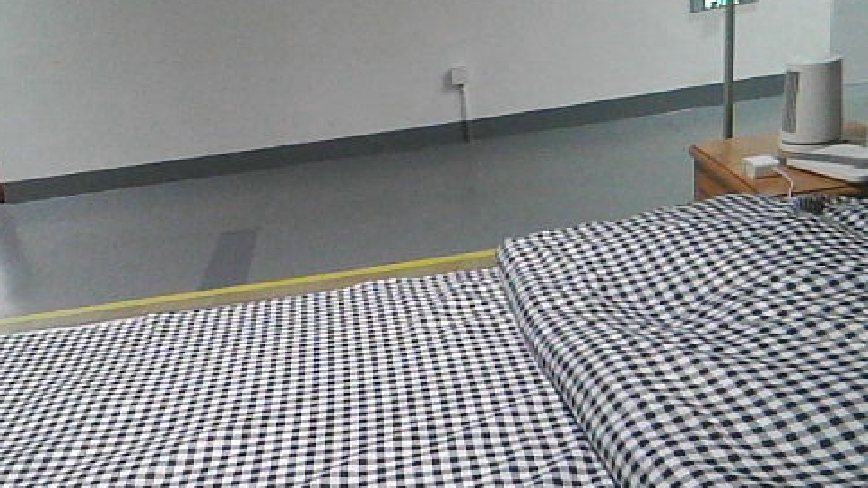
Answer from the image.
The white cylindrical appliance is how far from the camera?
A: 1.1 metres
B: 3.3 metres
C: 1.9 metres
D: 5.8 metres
C: 1.9 metres
